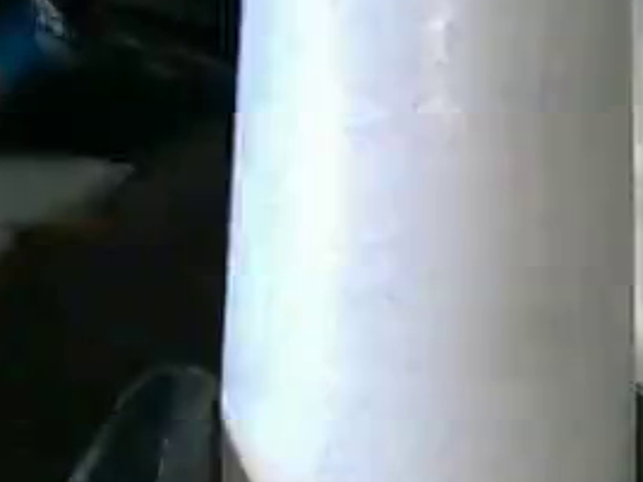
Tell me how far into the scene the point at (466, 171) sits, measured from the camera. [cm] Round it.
~9 centimeters
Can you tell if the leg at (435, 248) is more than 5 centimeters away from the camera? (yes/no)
yes
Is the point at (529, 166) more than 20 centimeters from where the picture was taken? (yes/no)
no
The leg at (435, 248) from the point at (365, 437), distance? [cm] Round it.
~2 centimeters
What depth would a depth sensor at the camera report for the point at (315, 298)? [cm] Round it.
~9 centimeters
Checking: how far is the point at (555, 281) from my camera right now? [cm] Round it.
~9 centimeters
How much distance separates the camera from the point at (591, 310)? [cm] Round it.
~9 centimeters
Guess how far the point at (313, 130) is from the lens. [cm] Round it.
~9 centimeters
